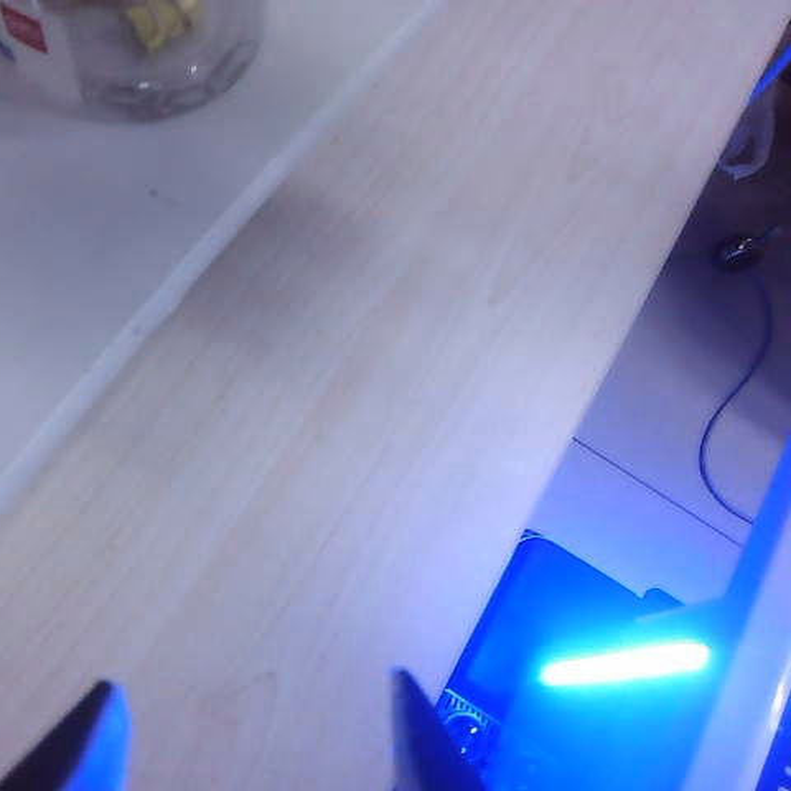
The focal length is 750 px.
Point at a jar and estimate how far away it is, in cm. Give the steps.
Position in the image: (135, 58)
Edges: (7, 60), (251, 60)
Size in pixels = 251 - 7 = 244 px
Actual size ~ 8.2 cm
Distance = focal length * actual size / size in pixels = 750 * 8.2 / 244 = 25.2 cm
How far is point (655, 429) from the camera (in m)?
1.20
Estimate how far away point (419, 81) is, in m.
0.35
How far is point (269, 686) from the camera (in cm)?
26.7
